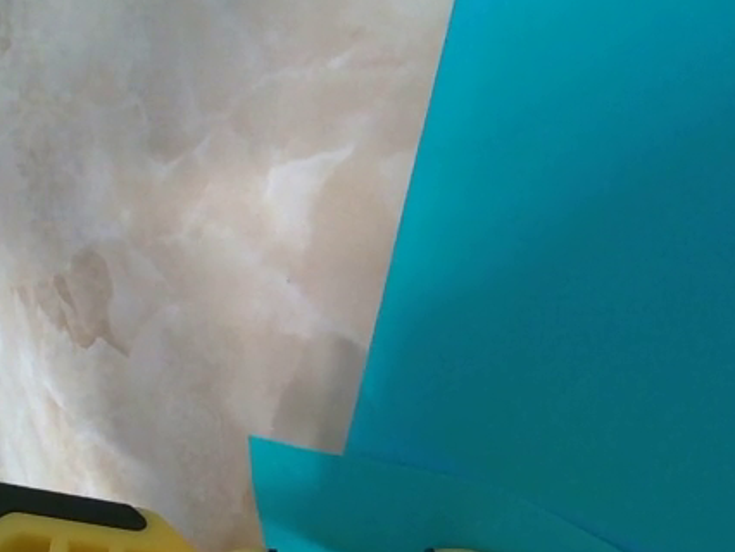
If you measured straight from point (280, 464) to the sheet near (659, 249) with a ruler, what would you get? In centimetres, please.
7.9 cm
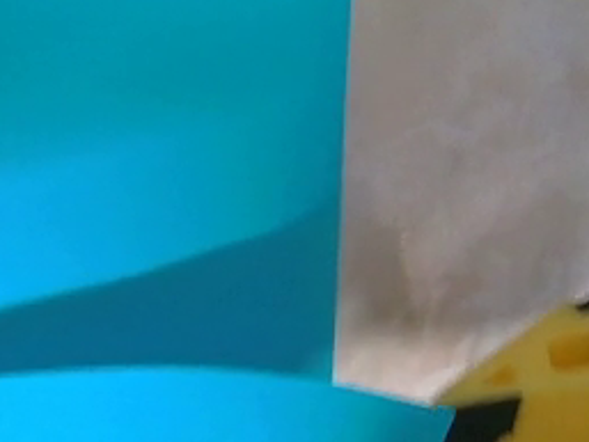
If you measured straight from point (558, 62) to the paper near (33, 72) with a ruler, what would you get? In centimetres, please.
12.3 cm
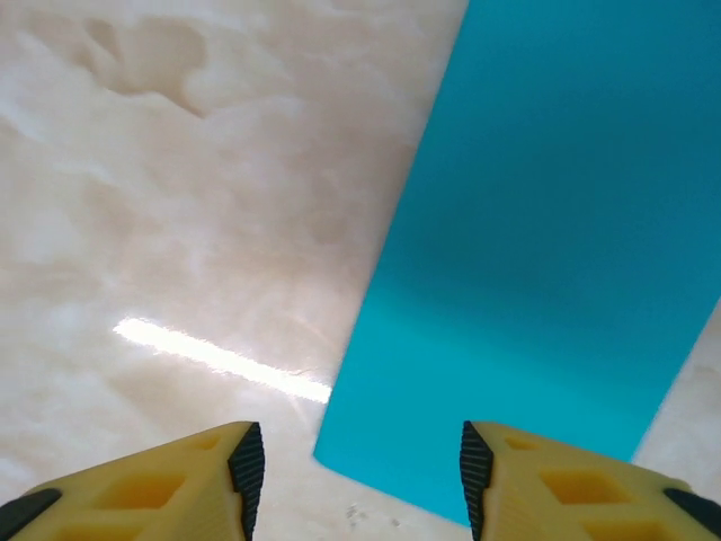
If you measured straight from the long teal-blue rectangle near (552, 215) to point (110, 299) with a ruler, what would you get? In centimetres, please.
15.6 cm
